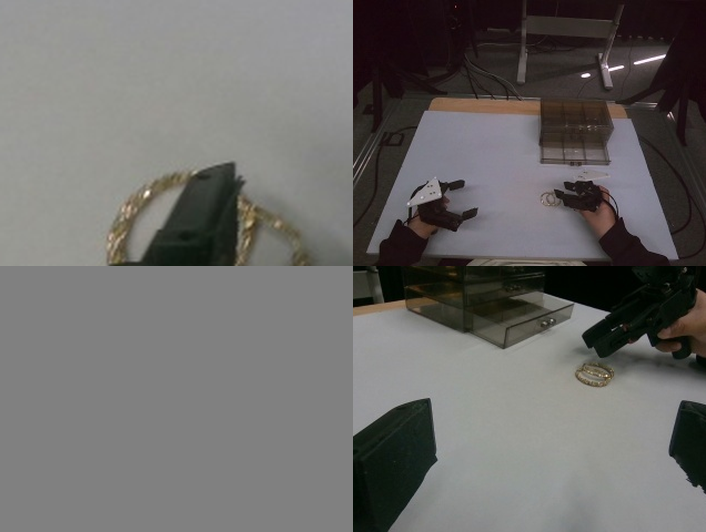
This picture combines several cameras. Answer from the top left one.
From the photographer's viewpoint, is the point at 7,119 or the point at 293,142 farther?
the point at 7,119

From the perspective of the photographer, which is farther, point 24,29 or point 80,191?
point 24,29

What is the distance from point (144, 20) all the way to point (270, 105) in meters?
0.073

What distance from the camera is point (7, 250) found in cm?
15.3

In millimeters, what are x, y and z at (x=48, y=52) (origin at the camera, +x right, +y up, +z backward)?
(-50, 32, -206)

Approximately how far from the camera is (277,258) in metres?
0.122

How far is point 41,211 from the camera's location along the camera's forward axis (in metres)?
0.158

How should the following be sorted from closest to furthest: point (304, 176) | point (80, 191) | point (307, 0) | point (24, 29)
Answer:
point (304, 176) < point (80, 191) < point (307, 0) < point (24, 29)

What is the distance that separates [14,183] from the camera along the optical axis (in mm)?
169

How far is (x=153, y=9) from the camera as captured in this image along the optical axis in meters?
0.204

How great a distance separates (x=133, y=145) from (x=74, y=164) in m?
0.021

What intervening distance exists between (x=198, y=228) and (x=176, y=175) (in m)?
0.075

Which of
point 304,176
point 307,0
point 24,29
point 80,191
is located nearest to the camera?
point 304,176

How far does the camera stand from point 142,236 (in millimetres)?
140

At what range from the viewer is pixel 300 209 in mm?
129

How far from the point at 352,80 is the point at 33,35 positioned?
135mm

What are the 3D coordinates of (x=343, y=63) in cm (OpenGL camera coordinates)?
(5.8, 2.5, -15.7)

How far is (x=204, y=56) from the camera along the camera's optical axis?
178mm

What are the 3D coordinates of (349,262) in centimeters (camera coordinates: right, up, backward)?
(4.6, -3.4, -11.5)

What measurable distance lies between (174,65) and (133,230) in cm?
6.7

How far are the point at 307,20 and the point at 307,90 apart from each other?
0.035 meters

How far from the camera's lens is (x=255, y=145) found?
14.8 cm
